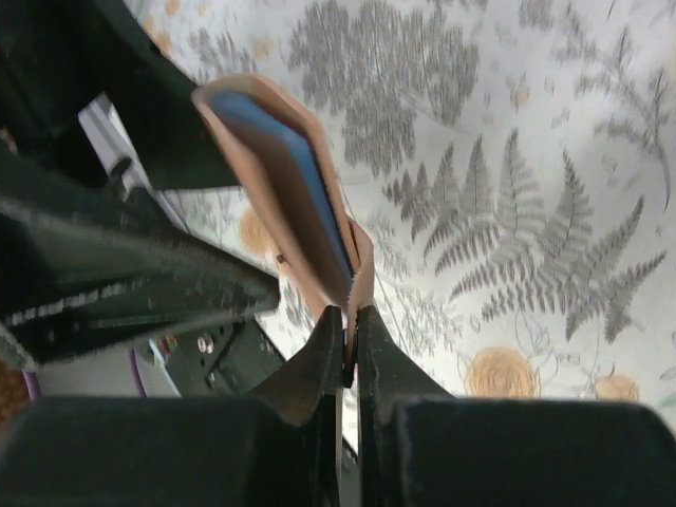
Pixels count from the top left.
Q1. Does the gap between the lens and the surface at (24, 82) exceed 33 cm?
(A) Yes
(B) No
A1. B

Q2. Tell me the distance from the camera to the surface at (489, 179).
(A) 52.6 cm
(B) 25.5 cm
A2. B

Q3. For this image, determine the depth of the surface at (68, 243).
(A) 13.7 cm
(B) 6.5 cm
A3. A

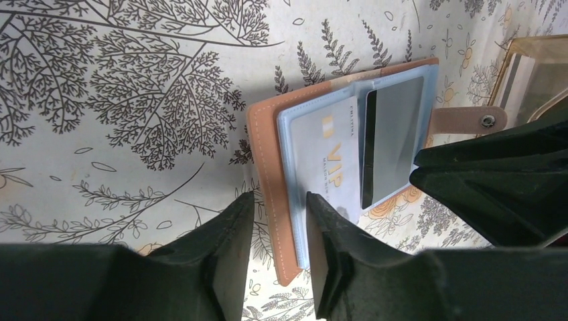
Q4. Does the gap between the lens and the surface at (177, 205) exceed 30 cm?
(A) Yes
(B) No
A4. B

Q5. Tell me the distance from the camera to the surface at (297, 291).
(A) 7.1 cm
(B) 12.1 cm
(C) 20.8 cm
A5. C

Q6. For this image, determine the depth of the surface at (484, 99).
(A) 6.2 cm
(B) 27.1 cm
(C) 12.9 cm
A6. B

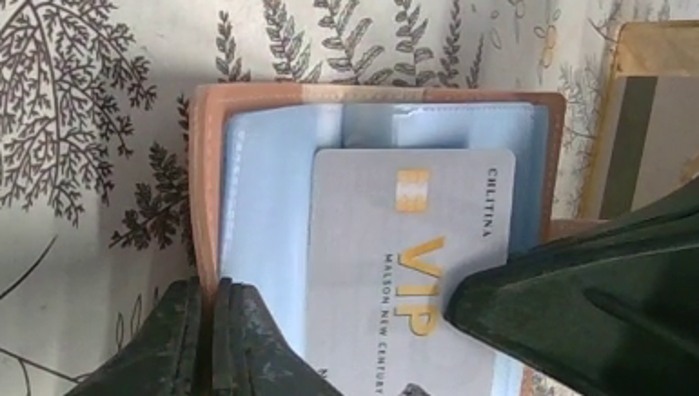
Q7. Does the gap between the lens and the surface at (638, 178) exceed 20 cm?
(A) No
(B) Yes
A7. B

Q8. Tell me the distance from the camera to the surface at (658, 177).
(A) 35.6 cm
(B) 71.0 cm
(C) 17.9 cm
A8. A

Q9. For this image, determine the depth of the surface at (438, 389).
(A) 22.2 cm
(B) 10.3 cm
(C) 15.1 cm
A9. A

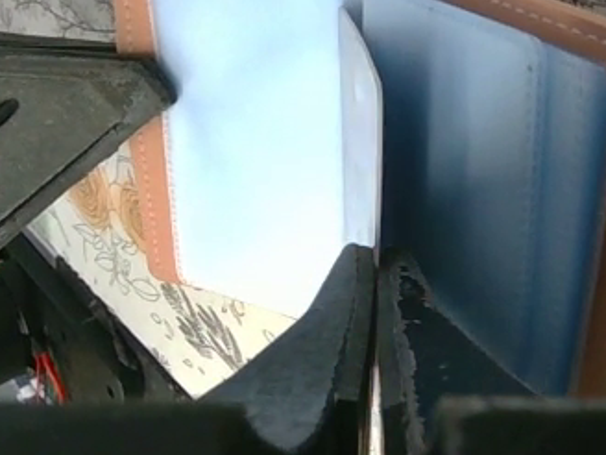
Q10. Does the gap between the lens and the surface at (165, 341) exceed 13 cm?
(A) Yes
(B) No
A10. A

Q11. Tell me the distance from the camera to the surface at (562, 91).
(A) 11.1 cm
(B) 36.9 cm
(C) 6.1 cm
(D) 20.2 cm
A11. A

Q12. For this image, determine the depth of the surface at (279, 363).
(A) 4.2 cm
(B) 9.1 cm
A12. B

